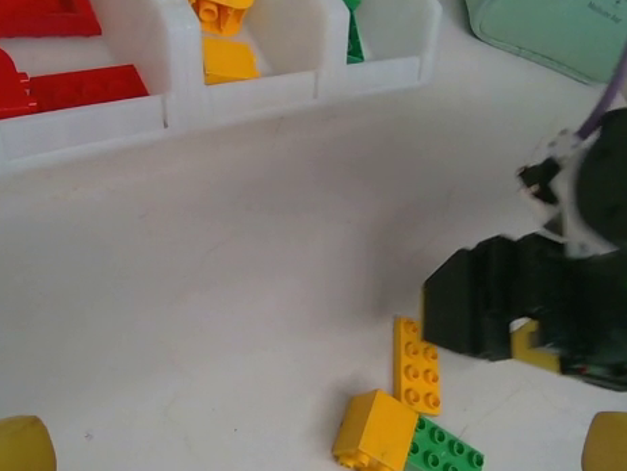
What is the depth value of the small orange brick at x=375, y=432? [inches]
12.0 in
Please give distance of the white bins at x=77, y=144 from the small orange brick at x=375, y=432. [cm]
23.2 cm
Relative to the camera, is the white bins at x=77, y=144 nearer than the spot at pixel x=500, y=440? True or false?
true
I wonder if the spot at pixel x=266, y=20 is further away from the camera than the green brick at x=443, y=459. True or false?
true
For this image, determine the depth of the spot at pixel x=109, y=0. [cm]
33.9 cm
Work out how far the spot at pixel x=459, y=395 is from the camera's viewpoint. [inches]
15.0 in
